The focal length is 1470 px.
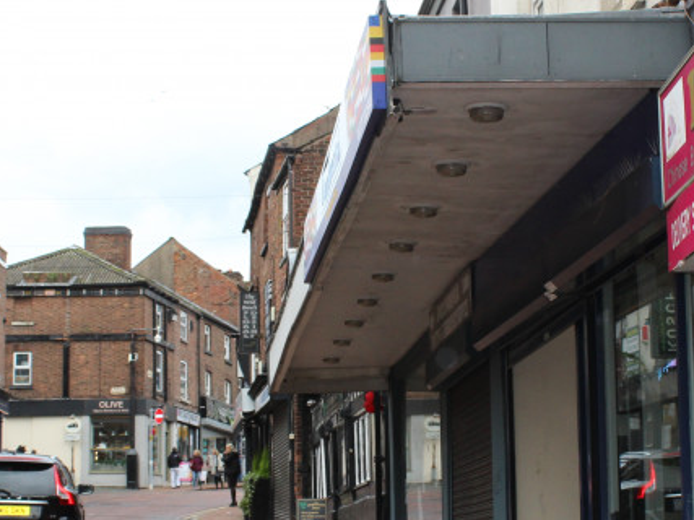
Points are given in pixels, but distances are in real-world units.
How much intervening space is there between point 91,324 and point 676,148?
61.2 m

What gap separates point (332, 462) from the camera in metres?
27.9

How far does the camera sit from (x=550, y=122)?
29.5 ft

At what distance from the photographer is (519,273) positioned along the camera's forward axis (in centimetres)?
1190

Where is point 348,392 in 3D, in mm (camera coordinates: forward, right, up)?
(23133, 27, -2091)

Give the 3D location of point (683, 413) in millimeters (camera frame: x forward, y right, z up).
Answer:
(8871, 2042, -932)

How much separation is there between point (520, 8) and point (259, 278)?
27800mm

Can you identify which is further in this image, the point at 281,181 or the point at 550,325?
the point at 281,181

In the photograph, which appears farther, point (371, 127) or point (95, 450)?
point (95, 450)

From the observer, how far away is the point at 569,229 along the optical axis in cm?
1049

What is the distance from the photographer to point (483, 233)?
12266 millimetres

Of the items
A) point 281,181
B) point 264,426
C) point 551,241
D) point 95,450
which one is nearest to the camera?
point 551,241

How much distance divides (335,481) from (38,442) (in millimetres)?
41881

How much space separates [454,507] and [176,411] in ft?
183

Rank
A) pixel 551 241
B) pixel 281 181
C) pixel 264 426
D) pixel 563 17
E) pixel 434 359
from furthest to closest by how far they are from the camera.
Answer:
pixel 264 426
pixel 281 181
pixel 434 359
pixel 551 241
pixel 563 17

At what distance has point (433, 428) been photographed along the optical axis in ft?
59.1

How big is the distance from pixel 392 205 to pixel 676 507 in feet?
10.6

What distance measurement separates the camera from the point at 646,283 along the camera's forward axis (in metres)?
9.69

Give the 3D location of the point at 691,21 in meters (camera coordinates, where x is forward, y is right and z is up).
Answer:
(8.42, 1.97, 1.36)

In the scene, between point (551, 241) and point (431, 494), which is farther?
point (431, 494)

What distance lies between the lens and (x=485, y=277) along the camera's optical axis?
12987mm

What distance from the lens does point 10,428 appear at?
6549cm

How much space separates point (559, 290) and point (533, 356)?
2.17 m
